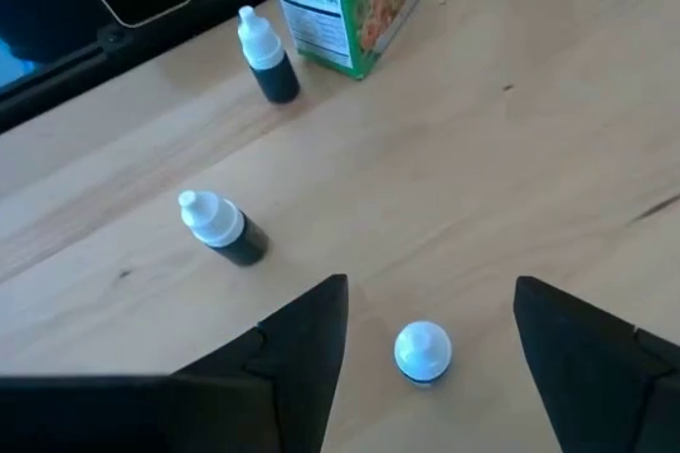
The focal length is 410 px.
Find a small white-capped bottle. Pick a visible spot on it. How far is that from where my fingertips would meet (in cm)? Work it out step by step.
Where the fingertips would meet: pixel (437, 294), depth ≈ 10.9 cm
Small white-capped bottle: pixel (422, 352), depth ≈ 14.1 cm
Ahead = object depth - fingertip depth = 14.1 - 10.9 = 3.2 cm
Right of the fingertips ≈ -0.2 cm
Down from the fingertips ≈ 2.6 cm
Total distance = √(ahead² + right² + down²) = √(3.2² + (-0.2)² + 2.6²) = 4.1 cm
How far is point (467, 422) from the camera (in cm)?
14.5
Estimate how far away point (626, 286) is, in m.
0.160
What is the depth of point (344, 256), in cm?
17.5
